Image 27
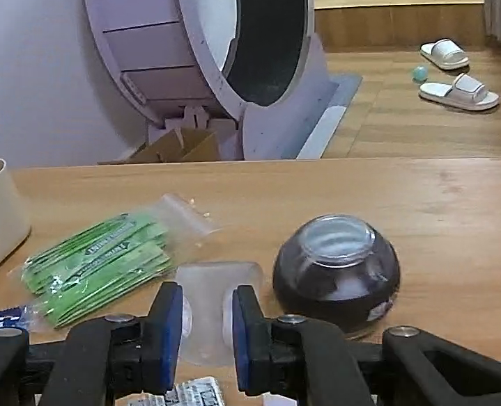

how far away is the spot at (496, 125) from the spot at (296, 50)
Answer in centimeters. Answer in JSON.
{"result_cm": 66.5}
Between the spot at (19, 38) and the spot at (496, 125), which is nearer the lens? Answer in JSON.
{"result": "spot at (19, 38)"}
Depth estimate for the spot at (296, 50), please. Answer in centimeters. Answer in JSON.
{"result_cm": 159.6}
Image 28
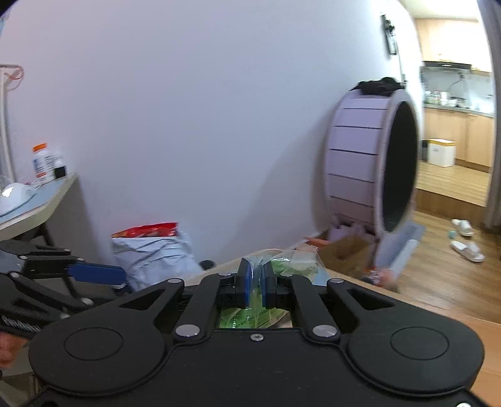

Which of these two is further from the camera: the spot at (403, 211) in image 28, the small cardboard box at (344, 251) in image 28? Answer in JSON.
{"result": "spot at (403, 211) in image 28"}
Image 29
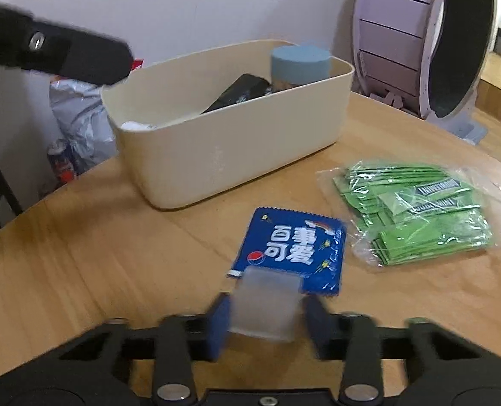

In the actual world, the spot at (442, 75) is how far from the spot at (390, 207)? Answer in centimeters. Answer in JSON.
{"result_cm": 145.8}
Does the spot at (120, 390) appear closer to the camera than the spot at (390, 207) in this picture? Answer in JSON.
{"result": true}
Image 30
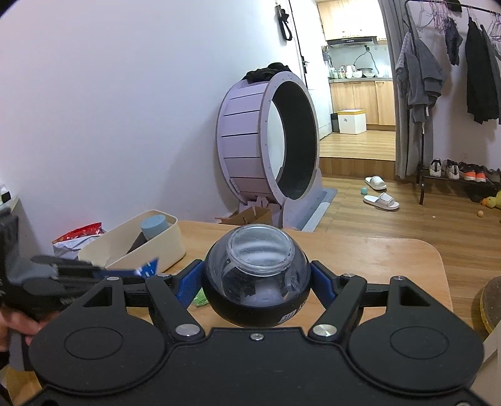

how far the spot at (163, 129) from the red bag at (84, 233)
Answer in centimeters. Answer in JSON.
{"result_cm": 59.0}
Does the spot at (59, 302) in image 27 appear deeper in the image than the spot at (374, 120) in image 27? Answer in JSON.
{"result": false}
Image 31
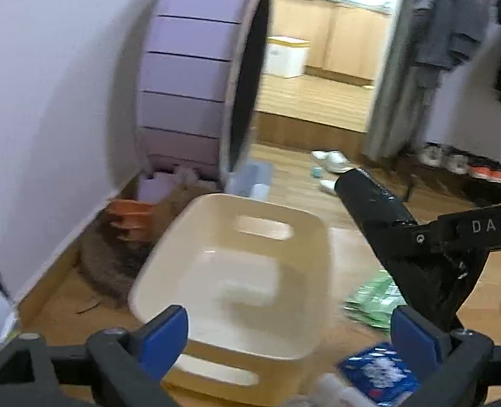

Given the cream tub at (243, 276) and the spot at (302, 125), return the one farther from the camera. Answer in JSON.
{"result": "spot at (302, 125)"}
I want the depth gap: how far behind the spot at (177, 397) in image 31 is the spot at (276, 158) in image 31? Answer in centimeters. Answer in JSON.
{"result_cm": 173.7}
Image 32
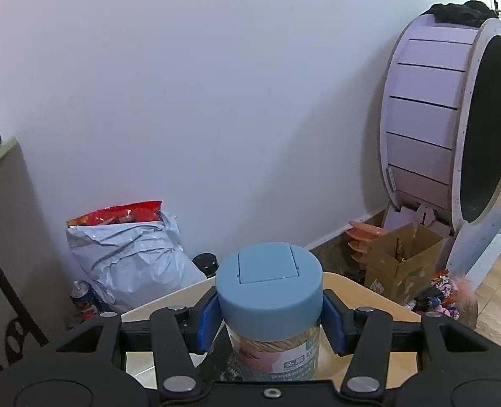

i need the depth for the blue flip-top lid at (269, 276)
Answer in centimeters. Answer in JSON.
{"result_cm": 13.2}
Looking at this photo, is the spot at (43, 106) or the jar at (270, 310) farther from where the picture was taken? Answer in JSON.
{"result": "spot at (43, 106)"}
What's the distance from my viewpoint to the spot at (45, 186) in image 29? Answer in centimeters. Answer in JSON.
{"result_cm": 69.1}
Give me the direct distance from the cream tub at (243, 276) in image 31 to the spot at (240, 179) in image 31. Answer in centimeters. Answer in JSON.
{"result_cm": 126.8}
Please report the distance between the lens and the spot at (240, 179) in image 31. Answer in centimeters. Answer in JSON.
{"result_cm": 165.4}
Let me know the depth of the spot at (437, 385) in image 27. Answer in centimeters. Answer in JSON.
{"result_cm": 7.3}
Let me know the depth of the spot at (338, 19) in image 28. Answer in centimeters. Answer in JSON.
{"result_cm": 100.0}
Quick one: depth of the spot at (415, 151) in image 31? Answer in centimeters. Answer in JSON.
{"result_cm": 186.7}
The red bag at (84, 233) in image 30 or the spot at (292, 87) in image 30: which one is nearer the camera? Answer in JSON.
{"result": "red bag at (84, 233) in image 30"}
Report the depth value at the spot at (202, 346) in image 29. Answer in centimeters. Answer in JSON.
{"result_cm": 9.4}
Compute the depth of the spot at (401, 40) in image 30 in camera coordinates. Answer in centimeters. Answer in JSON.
{"result_cm": 109.5}
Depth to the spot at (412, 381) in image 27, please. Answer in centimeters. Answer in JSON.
{"result_cm": 7.8}
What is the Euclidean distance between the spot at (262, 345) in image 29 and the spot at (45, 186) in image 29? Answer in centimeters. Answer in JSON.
{"result_cm": 76.3}
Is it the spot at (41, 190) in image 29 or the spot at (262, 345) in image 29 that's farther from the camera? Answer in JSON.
{"result": "spot at (41, 190) in image 29"}
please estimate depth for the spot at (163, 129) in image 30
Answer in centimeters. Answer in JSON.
{"result_cm": 100.2}
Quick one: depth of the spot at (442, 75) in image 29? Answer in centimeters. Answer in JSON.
{"result_cm": 124.3}
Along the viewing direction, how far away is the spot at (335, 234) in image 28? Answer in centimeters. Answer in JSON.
{"result_cm": 118.2}
